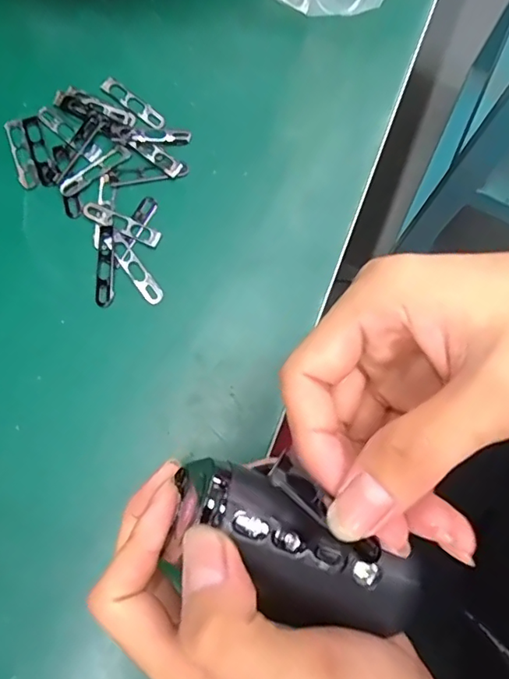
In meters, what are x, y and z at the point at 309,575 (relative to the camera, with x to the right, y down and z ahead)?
(0.018, 0.075, 0.170)

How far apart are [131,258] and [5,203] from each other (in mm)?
77

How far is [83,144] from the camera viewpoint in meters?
0.30

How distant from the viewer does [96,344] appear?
0.28 metres

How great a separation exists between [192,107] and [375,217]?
1015mm

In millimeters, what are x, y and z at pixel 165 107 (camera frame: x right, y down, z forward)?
(-51, -133, 306)

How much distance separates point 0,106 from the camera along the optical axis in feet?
0.99

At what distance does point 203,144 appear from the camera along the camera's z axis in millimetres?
301

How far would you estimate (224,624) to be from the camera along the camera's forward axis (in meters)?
0.14

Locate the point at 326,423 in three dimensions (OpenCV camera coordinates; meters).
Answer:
(0.023, 0.027, 0.170)

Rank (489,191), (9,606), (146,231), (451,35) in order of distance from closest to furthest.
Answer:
(9,606) → (146,231) → (489,191) → (451,35)

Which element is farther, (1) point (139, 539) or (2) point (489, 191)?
(2) point (489, 191)

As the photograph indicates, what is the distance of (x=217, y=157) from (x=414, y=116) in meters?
1.02

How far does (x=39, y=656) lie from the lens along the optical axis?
0.24 metres

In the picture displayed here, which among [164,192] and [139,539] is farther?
[164,192]

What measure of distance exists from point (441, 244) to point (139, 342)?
0.66m

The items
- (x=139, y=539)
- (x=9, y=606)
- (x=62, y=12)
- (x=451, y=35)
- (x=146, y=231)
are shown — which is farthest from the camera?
(x=451, y=35)

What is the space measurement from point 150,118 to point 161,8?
7.7cm

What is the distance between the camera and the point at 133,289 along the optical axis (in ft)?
0.92

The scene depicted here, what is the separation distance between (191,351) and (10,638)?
0.15 metres

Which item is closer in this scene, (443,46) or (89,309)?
(89,309)

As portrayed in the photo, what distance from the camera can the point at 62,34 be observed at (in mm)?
314

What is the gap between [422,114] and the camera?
45.81 inches
